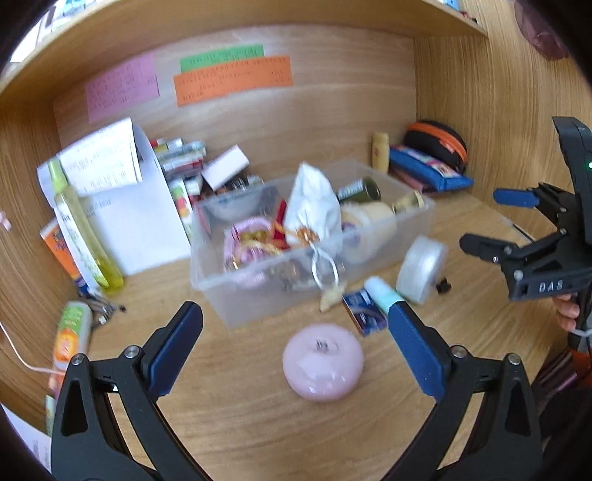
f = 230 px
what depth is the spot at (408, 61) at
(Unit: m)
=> 0.368 m.
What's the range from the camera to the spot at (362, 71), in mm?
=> 368 mm.
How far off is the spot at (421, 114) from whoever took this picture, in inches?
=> 17.1 in.
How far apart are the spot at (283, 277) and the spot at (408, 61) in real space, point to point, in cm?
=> 56.3 cm.
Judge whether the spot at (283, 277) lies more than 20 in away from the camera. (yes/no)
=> No.
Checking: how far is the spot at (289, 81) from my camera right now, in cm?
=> 34.5 cm.
